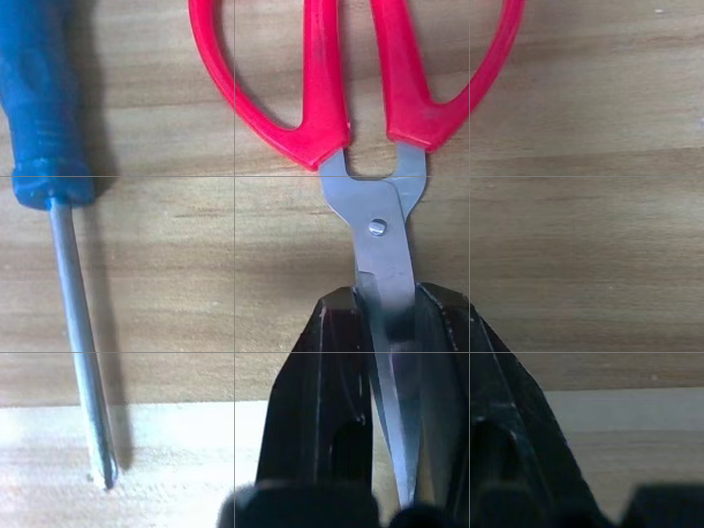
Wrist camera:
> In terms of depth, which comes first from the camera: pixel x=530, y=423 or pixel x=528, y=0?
Pixel x=530, y=423
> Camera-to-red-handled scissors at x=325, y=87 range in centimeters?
11.6 cm
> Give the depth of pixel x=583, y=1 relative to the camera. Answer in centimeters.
12.0 cm
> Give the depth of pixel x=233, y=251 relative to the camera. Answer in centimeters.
11.8 cm
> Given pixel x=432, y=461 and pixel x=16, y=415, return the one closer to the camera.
Pixel x=432, y=461
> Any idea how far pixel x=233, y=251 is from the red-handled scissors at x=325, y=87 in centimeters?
4.9 cm
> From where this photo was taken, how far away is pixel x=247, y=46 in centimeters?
12.6 cm
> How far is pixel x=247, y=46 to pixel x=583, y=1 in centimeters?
9.3 cm
